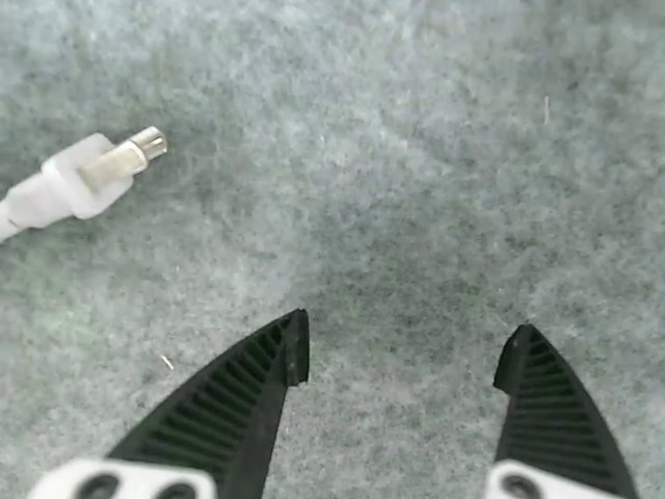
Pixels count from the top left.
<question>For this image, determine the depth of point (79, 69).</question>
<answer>11.6 cm</answer>
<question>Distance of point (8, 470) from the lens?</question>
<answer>13.7 cm</answer>
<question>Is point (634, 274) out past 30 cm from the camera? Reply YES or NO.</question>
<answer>NO</answer>
